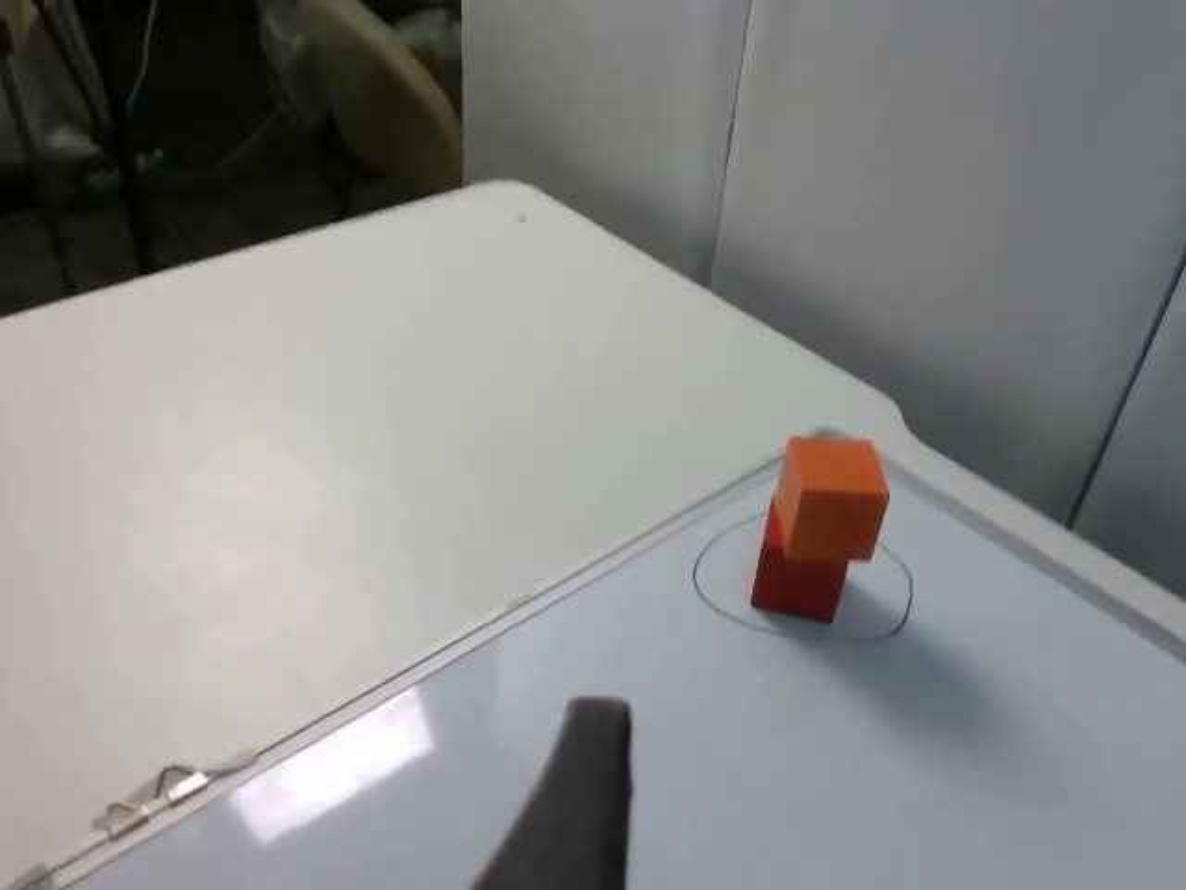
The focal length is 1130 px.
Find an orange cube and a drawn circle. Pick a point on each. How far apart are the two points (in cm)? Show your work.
Orange cube: at (834, 492), depth ~ 60.1 cm
Drawn circle: at (879, 588), depth ~ 69.6 cm
Difference in the image plane ~ 7.7 cm
Depth difference = 69.6 - 60.1 = 9.5 cm
Straight-line distance = sqrt(difference in the image plane**2 + depth difference**2) = sqrt(7.7**2 + 9.5**2) = 12.2 cm
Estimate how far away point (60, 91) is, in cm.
240.6
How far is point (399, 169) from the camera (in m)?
2.027
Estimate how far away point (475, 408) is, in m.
0.822
